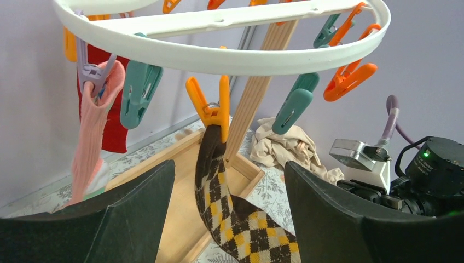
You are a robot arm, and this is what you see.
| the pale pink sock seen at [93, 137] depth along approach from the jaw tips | 67 millimetres |
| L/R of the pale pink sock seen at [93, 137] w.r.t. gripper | left |
